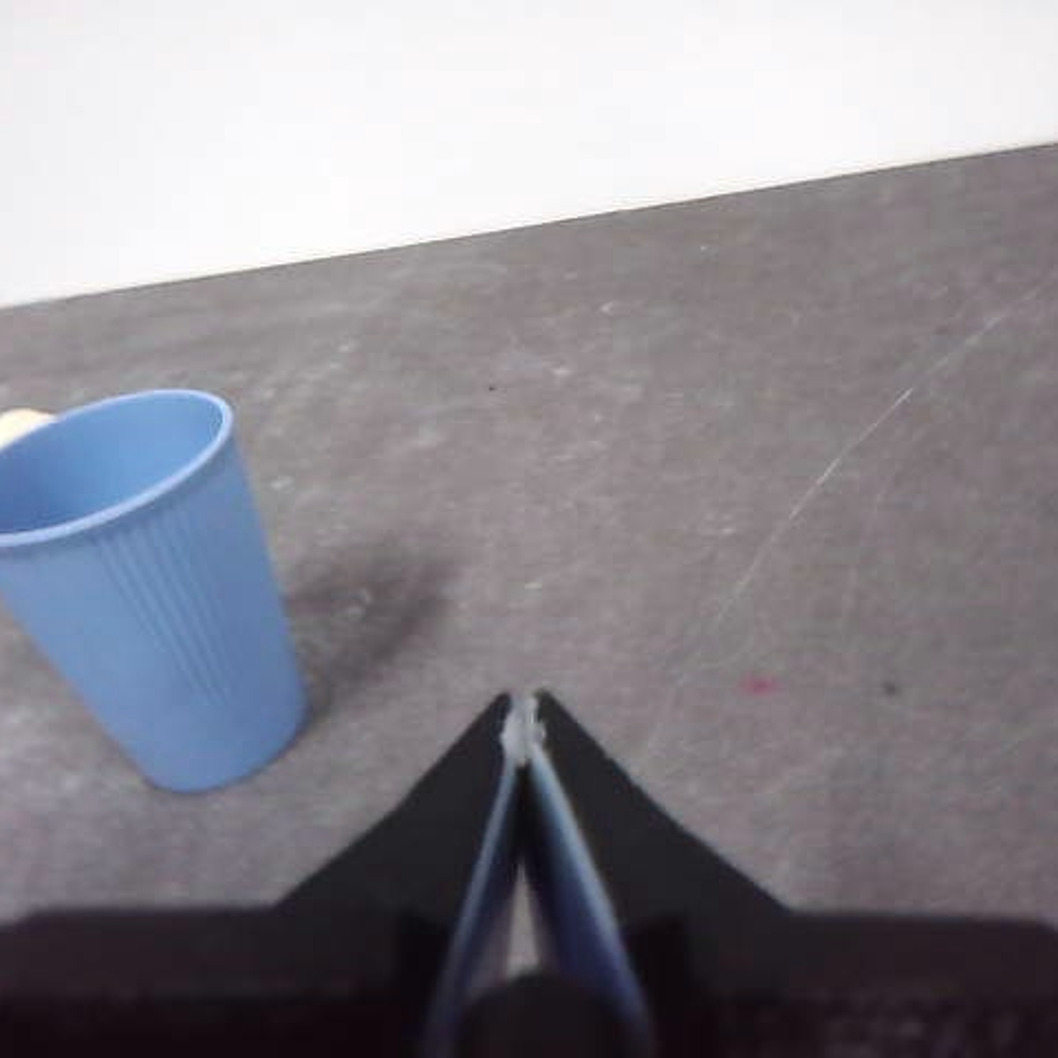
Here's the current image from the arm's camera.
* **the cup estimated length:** 12.1cm
